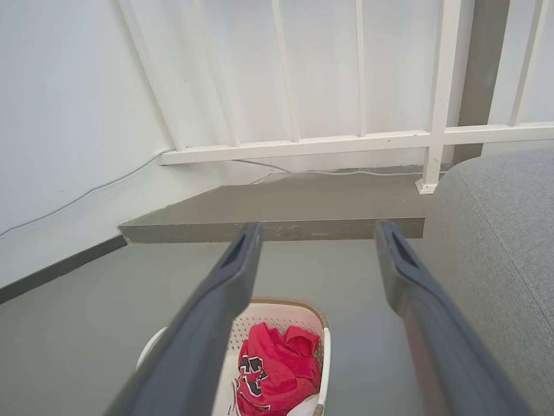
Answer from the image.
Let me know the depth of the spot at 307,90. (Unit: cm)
99.6
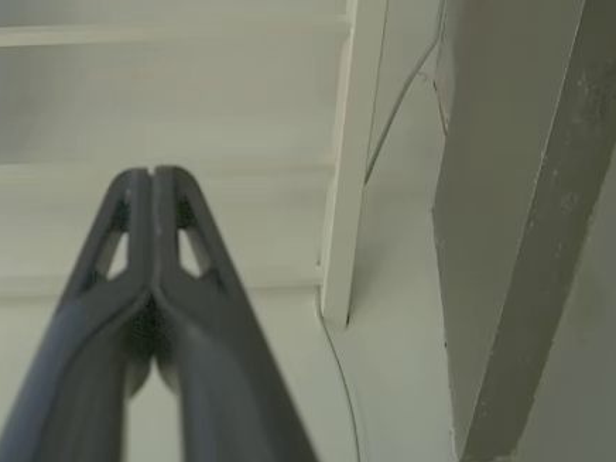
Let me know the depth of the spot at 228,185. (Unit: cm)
110.9
